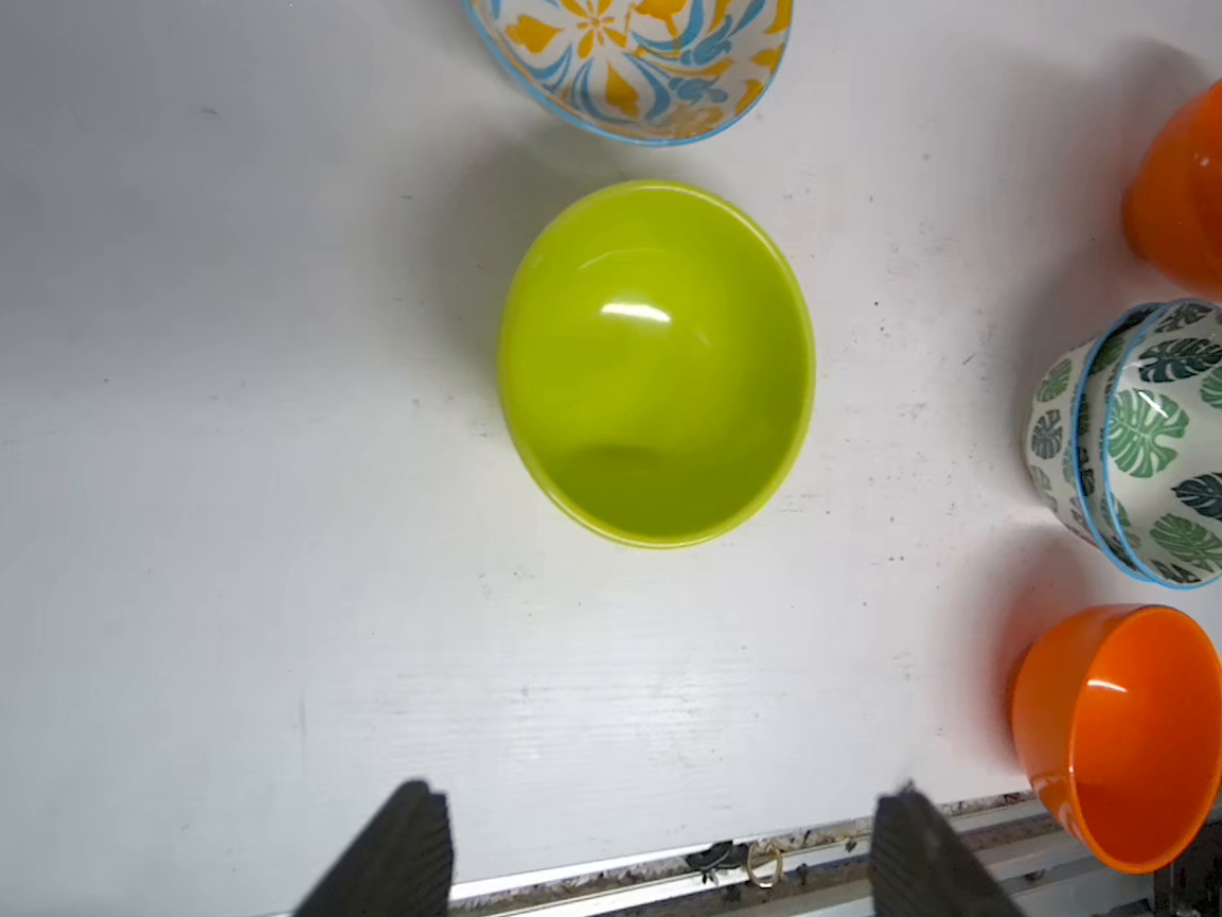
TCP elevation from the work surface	18.1 centimetres
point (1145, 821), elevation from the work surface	4.4 centimetres
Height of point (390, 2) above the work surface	0.0 centimetres
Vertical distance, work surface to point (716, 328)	2.8 centimetres
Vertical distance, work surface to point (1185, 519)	4.7 centimetres
